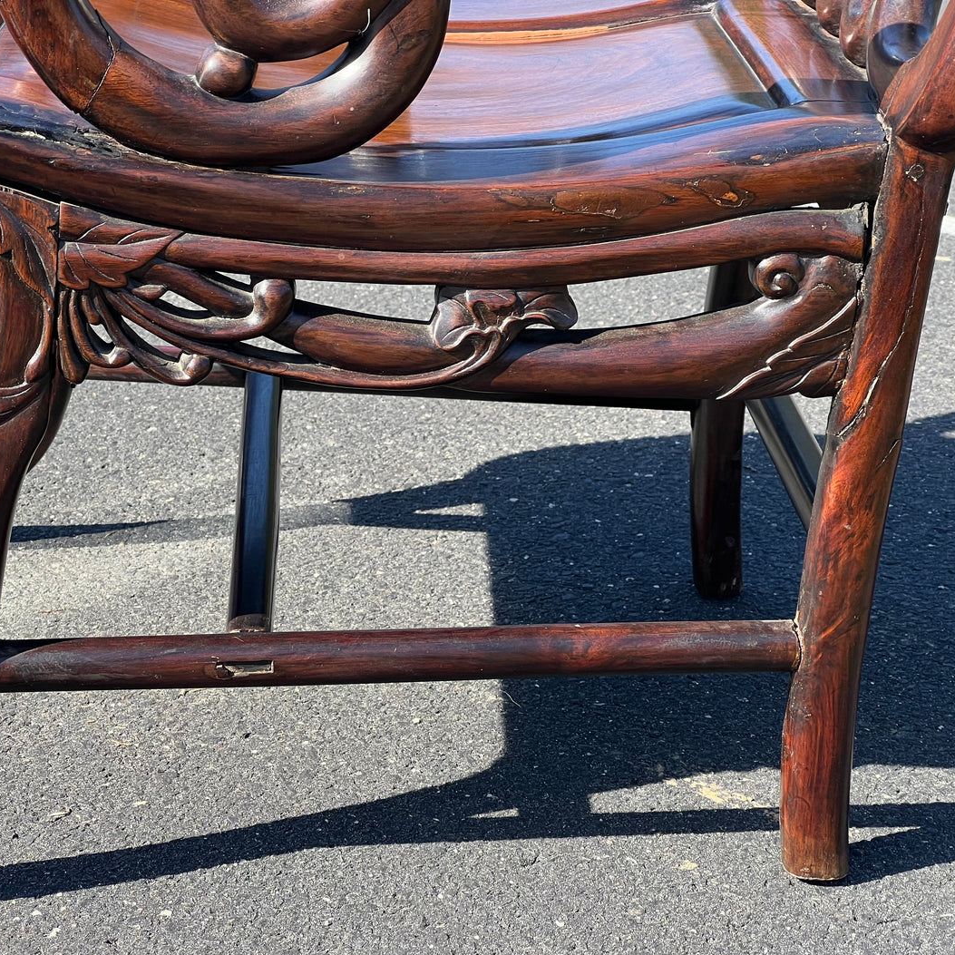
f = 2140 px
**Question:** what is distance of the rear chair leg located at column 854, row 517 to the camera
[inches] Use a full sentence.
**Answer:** From the lens, the rear chair leg located at column 854, row 517 is about 47.2 inches away.

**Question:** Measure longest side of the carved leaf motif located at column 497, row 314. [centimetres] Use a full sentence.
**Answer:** The overall length of the carved leaf motif located at column 497, row 314 works out to 7.6 centimetres.

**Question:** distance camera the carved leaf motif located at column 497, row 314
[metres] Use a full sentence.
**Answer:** Seen from the camera, the carved leaf motif located at column 497, row 314 lies at a depth of 1.141 metres.

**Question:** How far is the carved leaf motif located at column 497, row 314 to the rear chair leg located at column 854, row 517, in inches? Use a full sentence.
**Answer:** The straight-line distance between the carved leaf motif located at column 497, row 314 and the rear chair leg located at column 854, row 517 is 9.4 inches.

